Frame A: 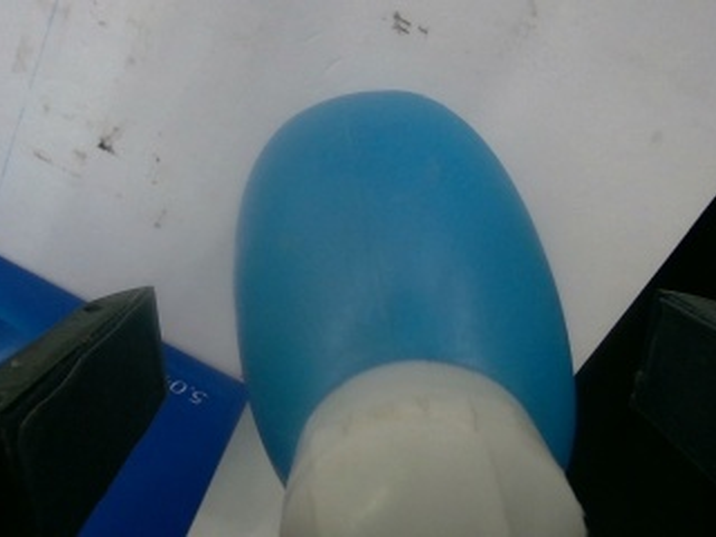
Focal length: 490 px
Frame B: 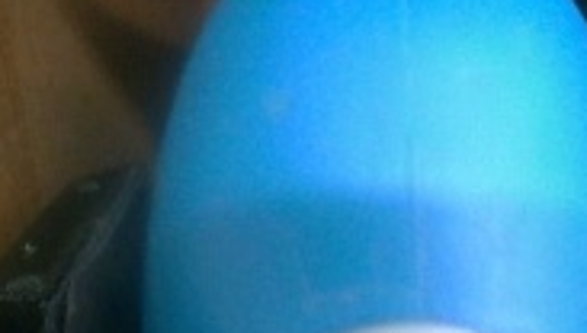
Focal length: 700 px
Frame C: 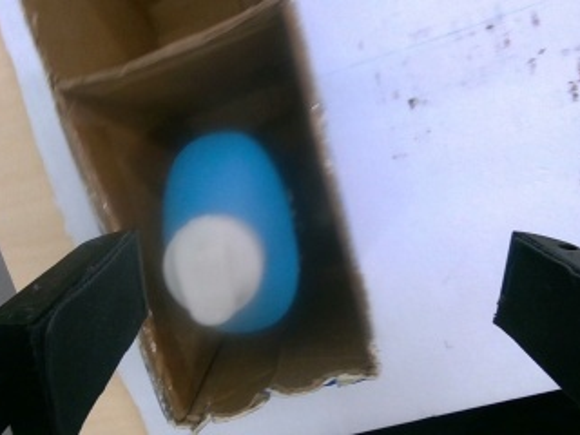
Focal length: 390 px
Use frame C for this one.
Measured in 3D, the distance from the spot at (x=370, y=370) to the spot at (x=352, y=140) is 19 cm.
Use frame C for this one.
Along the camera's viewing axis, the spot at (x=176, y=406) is 17 cm out.
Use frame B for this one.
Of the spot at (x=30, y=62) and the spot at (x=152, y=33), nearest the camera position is the spot at (x=30, y=62).
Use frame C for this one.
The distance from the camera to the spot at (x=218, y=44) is 15 cm.
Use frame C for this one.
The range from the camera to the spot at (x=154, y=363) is 17 cm.
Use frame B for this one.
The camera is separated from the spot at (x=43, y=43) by 10 cm.
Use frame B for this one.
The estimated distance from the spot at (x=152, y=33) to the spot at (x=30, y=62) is 6 cm.
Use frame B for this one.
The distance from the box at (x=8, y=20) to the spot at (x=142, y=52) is 6 cm.
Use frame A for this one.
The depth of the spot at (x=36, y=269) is 24 cm.
